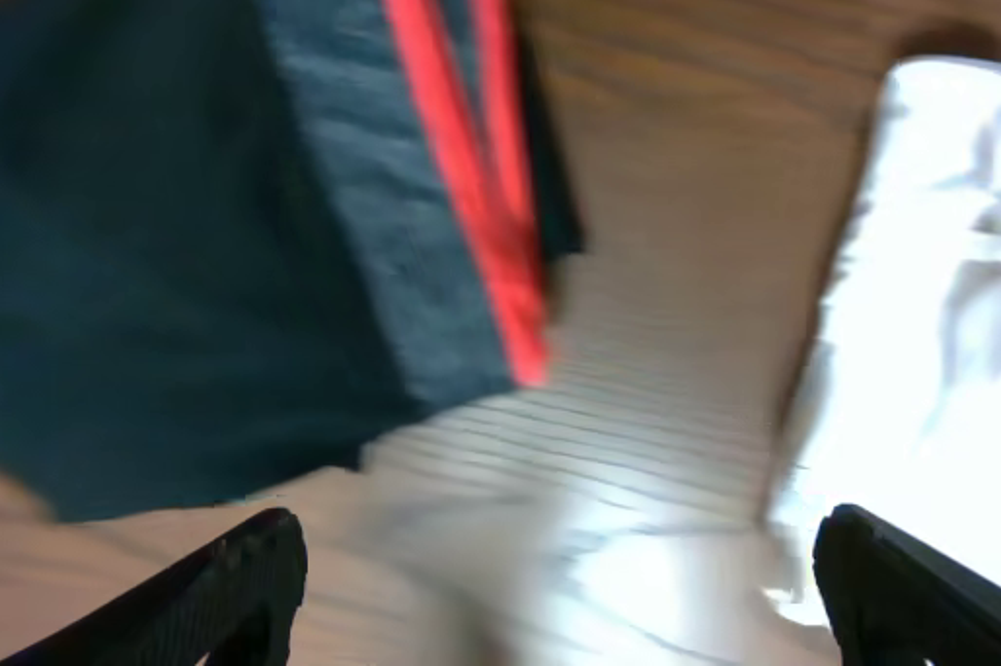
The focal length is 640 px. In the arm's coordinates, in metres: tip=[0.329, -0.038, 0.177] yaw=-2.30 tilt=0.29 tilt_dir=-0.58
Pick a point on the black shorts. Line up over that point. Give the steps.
Black shorts: at (110, 258)
Going straight down, the gripper lands at: (579, 321)
Gap right in the picture ≈ -0.138 m
Gap up in the picture ≈ 0.033 m
Picture right, in the arm's axes = (cos(yaw), sin(yaw)) = (cos(-2.30), sin(-2.30)) = (-0.666, -0.746)
Picture up, in the arm's axes = (-sin(yaw), cos(yaw)) = (0.746, -0.666)
Move = gap right × picture right + gap up × picture up = -0.138 × (-0.666, -0.746) + 0.033 × (0.746, -0.666) = (0.117, 0.081) m
New position = tip + move = (0.329, -0.038) + (0.117, 0.081) = (0.446, 0.043) m
Distance to move = √(0.117² + 0.081²) = 0.142 m
Already lined up (within 0.02 m)? 0.142 ≥ 0.02, so no
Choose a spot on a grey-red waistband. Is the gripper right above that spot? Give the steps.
Grey-red waistband: at (450, 180)
Going straight down, the gripper lands at: (579, 321)
Gap right in the picture ≈ -0.041 m
Gap up in the picture ≈ 0.058 m
Picture right, in the arm's axes = (cos(yaw), sin(yaw)) = (cos(-2.30), sin(-2.30)) = (-0.666, -0.746)
Picture up, in the arm's axes = (-sin(yaw), cos(yaw)) = (0.746, -0.666)
Move = gap right × picture right + gap up × picture up = -0.041 × (-0.666, -0.746) + 0.058 × (0.746, -0.666) = (0.071, -0.008) m
New position = tip + move = (0.329, -0.038) + (0.071, -0.008) = (0.400, -0.046) m
Distance to move = √(0.071² + (-0.008)²) = 0.071 m
Lined up (within 0.02 m)? 0.071 ≥ 0.02, so no
